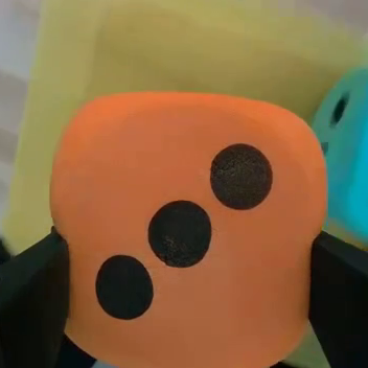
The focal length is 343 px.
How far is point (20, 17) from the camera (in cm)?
24.0
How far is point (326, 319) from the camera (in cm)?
8.5
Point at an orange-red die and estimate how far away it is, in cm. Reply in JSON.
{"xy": [182, 230], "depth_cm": 9.0}
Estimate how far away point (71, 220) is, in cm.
9.1
